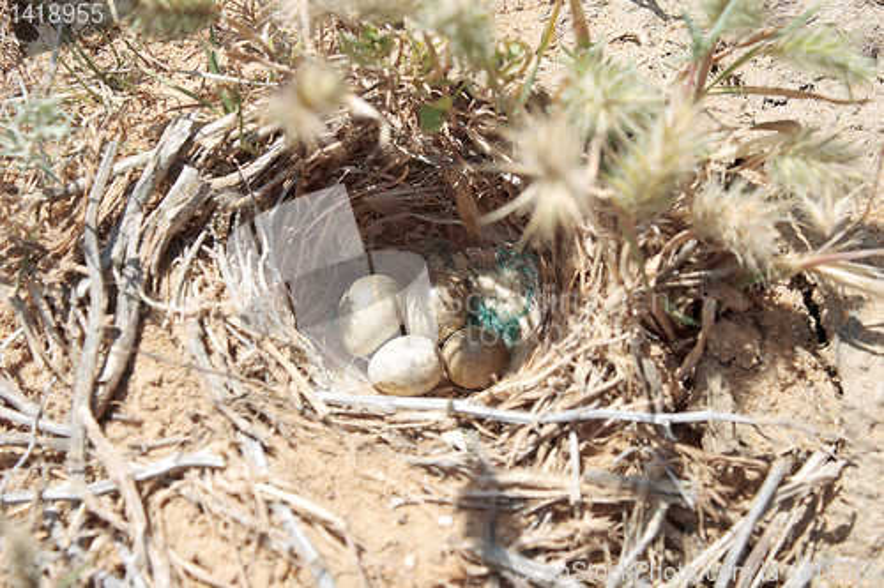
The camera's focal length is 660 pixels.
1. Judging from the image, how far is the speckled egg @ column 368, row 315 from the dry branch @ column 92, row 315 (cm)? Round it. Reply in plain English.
Best guess: 7 centimetres.
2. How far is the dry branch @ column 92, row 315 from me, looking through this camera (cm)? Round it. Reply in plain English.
Roughly 15 centimetres.
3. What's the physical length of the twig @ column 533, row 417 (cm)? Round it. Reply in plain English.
12 centimetres or so.
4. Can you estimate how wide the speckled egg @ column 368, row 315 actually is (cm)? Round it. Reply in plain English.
About 2 centimetres, judging by the image.
